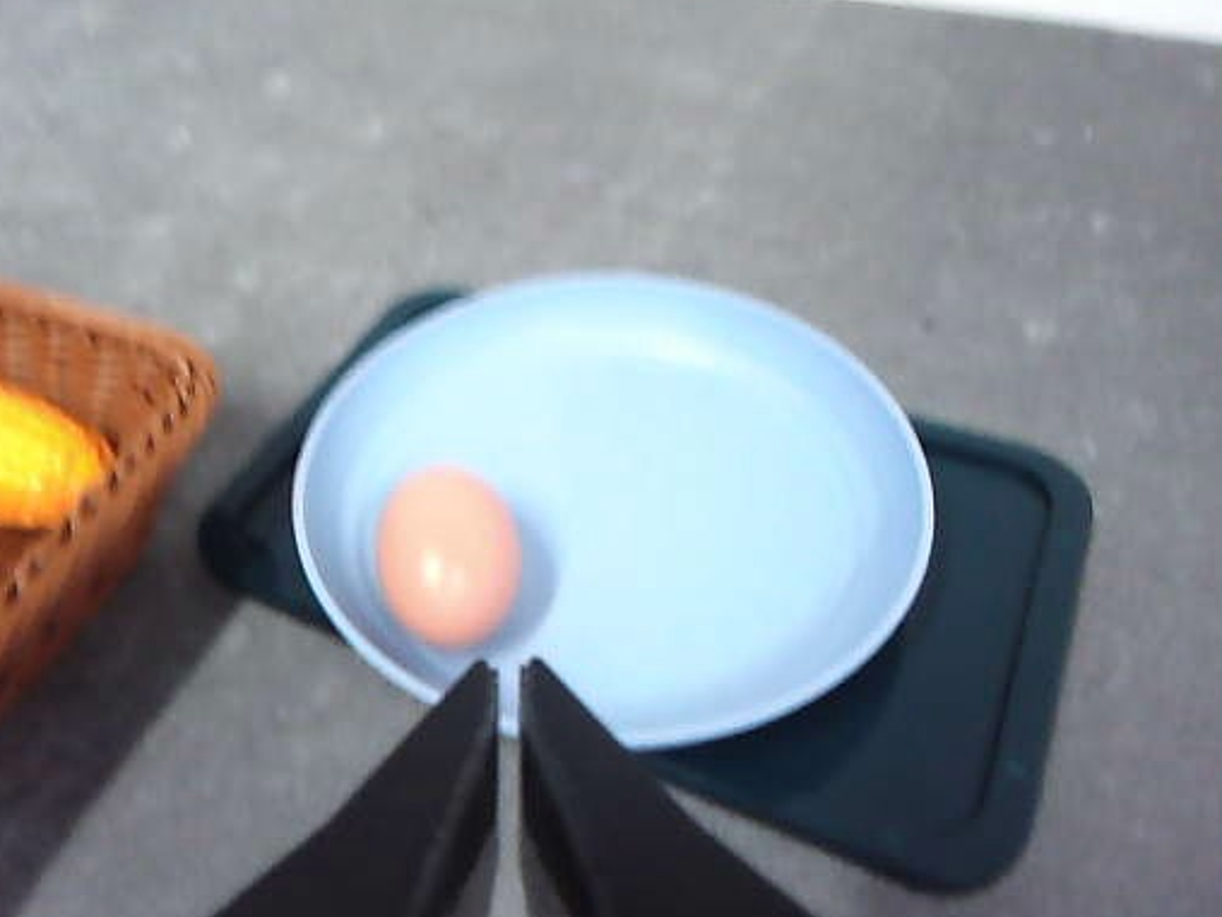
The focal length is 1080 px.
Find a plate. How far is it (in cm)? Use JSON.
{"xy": [715, 487], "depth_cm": 36.7}
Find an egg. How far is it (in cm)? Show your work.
Pixel: (448, 542)
Opposite edges: (449, 468), (449, 646)
Apparent size = 646 - 468 = 178 px
Actual size ≈ 5.4 cm
Distance from the camera = focal length × actual size / apparent size = 1080 × 5.4 / 178 = 32.8 cm
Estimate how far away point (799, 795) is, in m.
0.29
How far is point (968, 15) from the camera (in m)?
0.63
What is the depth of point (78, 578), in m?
0.30
